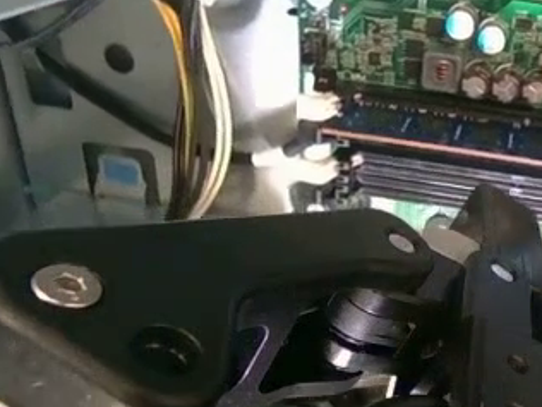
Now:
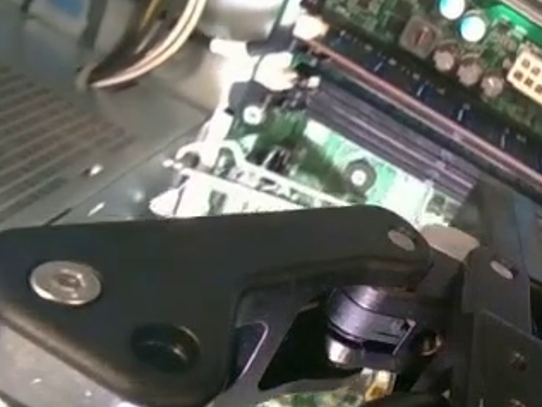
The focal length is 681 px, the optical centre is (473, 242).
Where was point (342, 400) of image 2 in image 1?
out of view
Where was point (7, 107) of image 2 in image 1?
hidden
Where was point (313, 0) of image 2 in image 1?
[323, 80]
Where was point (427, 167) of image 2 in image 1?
hidden
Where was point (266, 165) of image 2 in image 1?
hidden
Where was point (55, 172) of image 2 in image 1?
hidden
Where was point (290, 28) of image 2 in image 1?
[311, 119]
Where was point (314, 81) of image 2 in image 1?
[357, 159]
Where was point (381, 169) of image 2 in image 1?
hidden
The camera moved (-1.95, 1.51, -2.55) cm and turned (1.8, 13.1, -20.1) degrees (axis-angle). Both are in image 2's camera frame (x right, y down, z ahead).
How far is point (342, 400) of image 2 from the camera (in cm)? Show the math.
Match in image 1: out of view, so can't triangulate
Estimated depth ≈ 30.0 cm
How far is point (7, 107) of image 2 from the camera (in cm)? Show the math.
Match in image 1: hidden, so can't triangulate
Estimated depth ≈ 19.6 cm
